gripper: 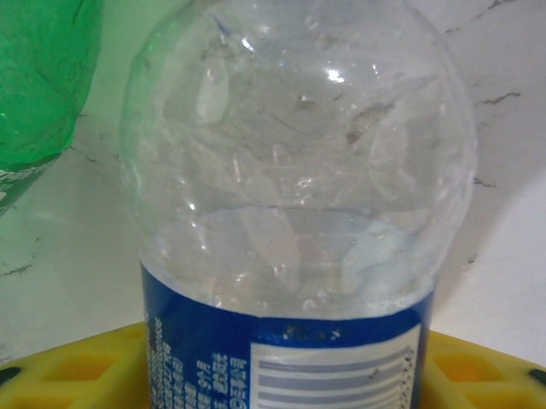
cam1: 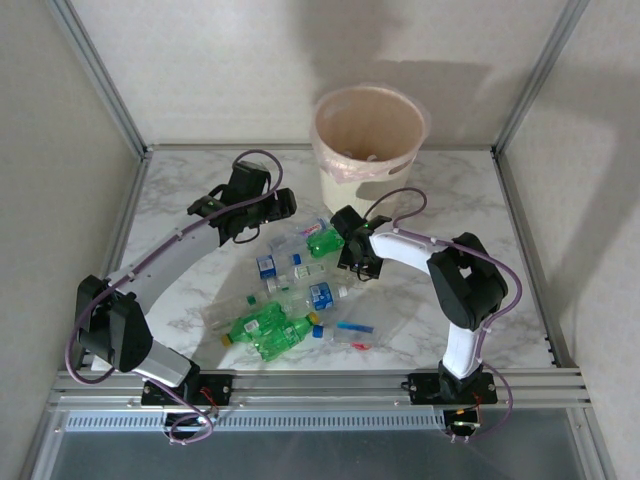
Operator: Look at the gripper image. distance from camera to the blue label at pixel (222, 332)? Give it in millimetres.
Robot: 51 mm
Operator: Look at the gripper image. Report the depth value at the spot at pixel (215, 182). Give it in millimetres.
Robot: 91 mm
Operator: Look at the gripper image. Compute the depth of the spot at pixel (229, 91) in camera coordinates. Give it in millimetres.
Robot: 89 mm
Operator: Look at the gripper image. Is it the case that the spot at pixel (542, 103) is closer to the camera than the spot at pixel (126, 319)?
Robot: yes
